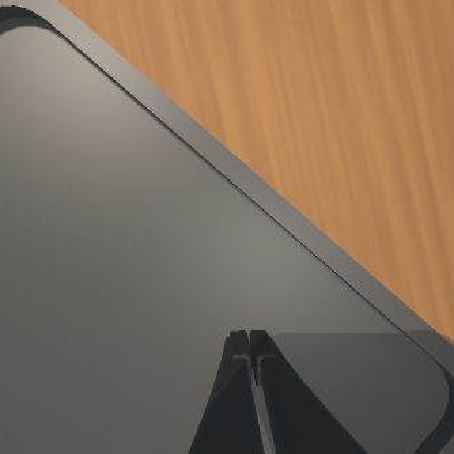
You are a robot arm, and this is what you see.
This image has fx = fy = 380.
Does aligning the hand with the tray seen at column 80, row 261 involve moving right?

no

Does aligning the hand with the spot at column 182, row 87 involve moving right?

no

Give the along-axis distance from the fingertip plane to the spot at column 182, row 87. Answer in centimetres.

I'd say 1.1 cm.

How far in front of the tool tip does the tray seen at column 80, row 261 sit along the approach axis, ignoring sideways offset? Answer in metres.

The tray seen at column 80, row 261 is 0.007 m ahead.

